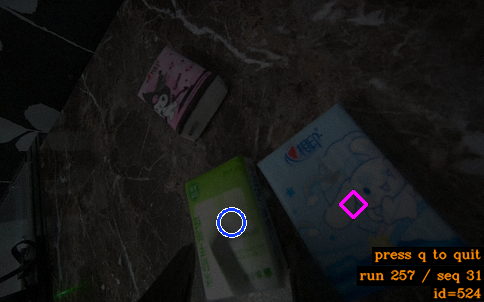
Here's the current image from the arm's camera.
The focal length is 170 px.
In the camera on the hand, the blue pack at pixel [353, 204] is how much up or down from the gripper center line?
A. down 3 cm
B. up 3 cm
B
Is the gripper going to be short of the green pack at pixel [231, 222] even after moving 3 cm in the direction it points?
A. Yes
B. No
B
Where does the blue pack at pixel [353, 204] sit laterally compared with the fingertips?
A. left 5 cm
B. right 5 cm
B
